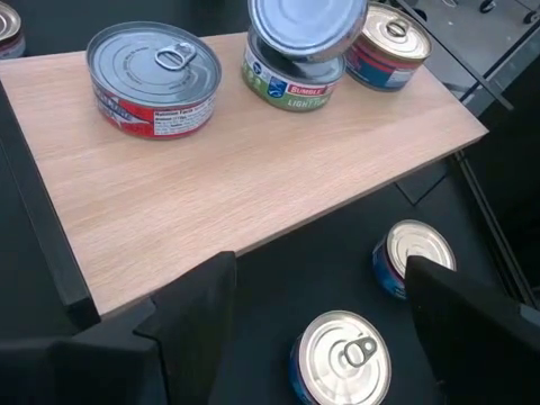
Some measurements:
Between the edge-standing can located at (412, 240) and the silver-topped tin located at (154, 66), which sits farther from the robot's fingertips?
edge-standing can
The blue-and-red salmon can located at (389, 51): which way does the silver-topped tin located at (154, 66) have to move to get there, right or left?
right
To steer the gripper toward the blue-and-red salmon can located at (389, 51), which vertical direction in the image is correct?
up
